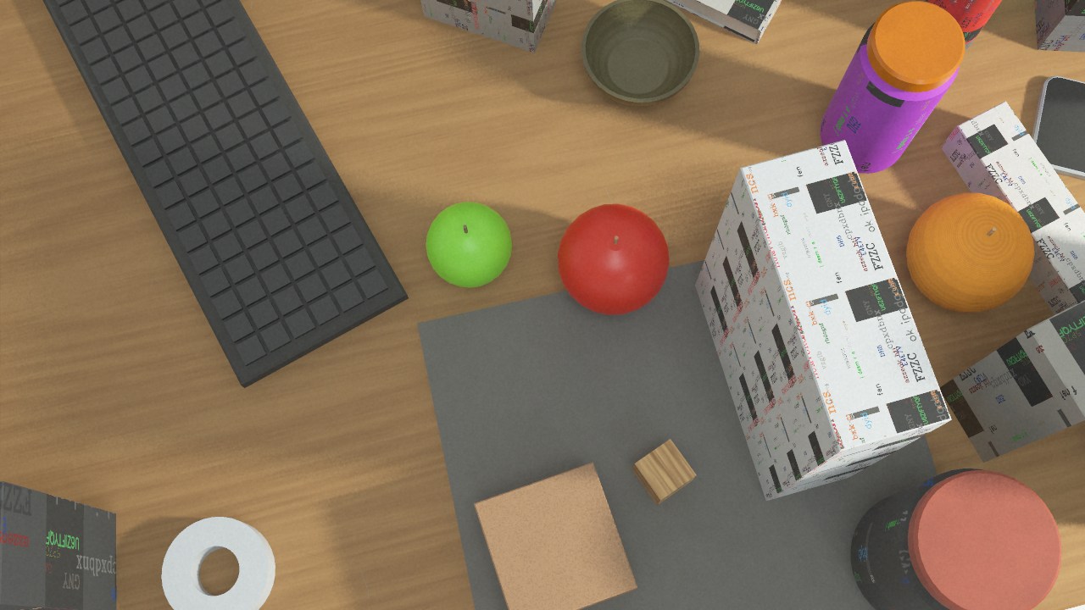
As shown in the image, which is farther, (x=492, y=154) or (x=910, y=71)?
(x=492, y=154)

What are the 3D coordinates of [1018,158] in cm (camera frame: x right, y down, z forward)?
(33.2, -10.2, 81.8)

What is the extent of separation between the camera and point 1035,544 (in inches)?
25.39

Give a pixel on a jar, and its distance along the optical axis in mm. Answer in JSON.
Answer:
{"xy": [893, 83], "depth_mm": 729}

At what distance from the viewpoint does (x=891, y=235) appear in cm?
84.4

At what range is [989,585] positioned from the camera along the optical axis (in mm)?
639

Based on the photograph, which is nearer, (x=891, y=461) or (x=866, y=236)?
(x=866, y=236)

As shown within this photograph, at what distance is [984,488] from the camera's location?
654mm

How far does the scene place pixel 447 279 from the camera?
0.81 metres

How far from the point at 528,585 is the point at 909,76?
0.39 meters

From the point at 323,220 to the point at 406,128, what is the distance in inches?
3.80

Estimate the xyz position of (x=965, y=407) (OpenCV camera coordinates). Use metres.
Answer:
(0.283, 0.069, 0.784)

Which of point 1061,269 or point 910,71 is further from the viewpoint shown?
point 1061,269

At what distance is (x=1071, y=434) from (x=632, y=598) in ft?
1.06

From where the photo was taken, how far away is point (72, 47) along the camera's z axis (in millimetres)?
879

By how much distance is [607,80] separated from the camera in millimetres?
874

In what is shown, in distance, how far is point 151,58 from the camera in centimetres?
87.3

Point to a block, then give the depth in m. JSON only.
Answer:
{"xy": [664, 472], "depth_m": 0.768}

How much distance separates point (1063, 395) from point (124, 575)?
0.60 metres
